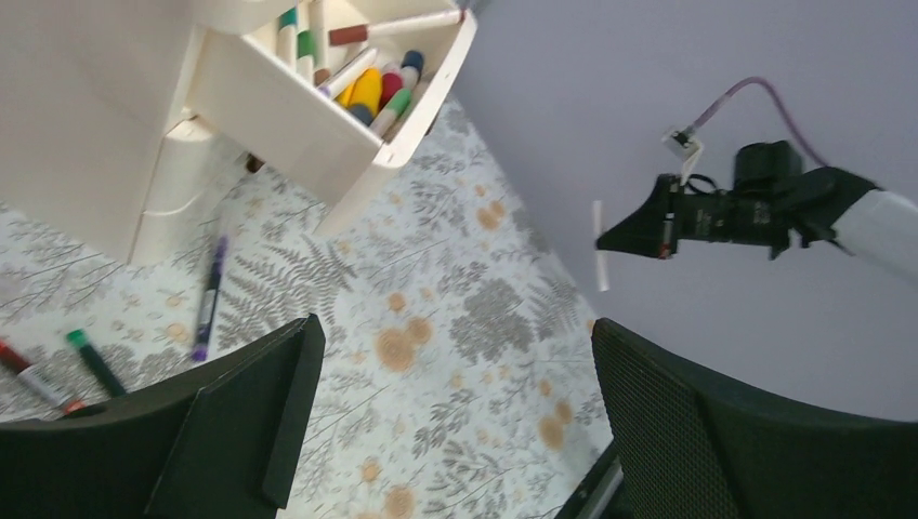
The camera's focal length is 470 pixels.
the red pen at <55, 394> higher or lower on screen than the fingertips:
lower
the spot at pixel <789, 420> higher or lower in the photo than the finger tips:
lower
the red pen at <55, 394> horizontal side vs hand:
left
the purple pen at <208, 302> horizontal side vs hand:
left
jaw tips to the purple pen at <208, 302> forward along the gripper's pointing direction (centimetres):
13.4
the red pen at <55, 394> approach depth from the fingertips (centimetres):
4.0
